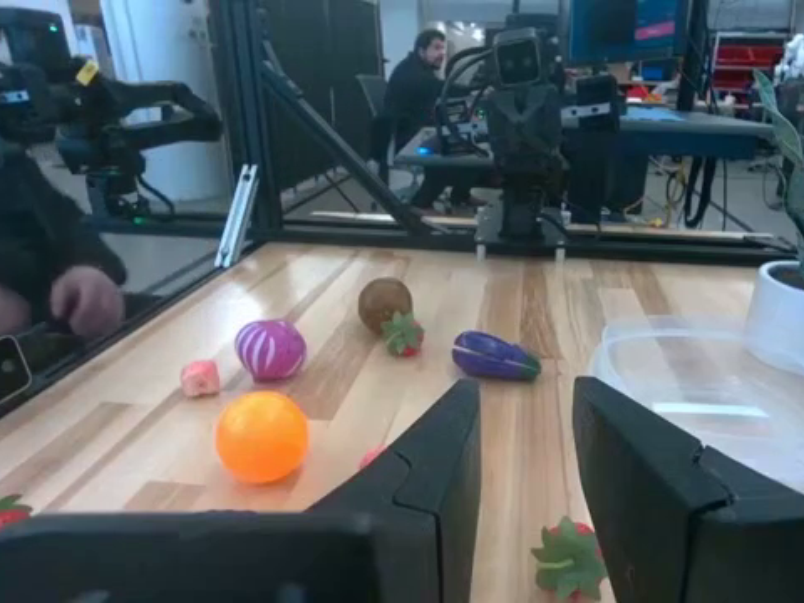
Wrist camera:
Suppose a toss meant for the magenta white-striped ball hit the purple eggplant instead. Did it go wide to the left or right of the target, as seen by the camera?

Right

Looking from the camera, where would a wedge on the purple eggplant stop it from drifting sideways into the magenta white-striped ball, right or left?

Left

To get the kiwi farther from the gripper, should someone slide it right or left in the camera image?

Left

Is the gripper's horizontal pixel coordinate smaller or larger than the kiwi's, when x is measured from the left edge of the camera image?

Larger

